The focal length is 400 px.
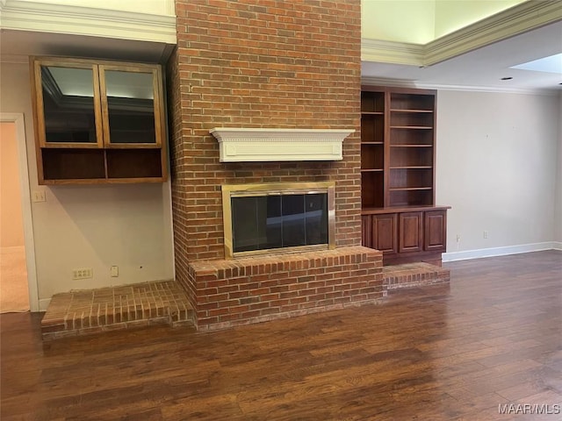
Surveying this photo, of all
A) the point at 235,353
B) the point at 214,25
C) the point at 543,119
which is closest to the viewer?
the point at 235,353

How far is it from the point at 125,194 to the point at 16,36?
1.64 metres

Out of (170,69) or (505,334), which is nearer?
(505,334)

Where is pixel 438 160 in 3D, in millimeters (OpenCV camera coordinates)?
(2245, -707, 5758)

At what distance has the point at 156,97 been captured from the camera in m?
3.79

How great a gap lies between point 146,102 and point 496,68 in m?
4.06

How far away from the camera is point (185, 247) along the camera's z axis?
12.5ft

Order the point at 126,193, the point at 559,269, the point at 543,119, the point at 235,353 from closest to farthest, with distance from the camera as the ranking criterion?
the point at 235,353 < the point at 126,193 < the point at 559,269 < the point at 543,119

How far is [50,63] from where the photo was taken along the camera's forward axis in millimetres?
3475

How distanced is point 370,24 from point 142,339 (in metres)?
3.94

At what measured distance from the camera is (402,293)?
14.3ft

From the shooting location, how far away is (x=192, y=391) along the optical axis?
97.7 inches

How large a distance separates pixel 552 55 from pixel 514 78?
1108mm

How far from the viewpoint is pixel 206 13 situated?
11.6 ft

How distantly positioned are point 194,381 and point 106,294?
5.93ft

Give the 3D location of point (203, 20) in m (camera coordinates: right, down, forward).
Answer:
(-0.68, -1.66, 3.54)

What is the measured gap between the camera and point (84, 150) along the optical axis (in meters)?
3.91

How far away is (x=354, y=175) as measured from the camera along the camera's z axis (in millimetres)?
4203

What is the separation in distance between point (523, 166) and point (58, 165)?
6461mm

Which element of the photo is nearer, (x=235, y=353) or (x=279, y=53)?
(x=235, y=353)

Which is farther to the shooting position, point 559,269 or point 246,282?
point 559,269

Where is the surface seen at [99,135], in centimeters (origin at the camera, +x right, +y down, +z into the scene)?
(-163, -67, 363)

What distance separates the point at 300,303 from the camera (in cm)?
379
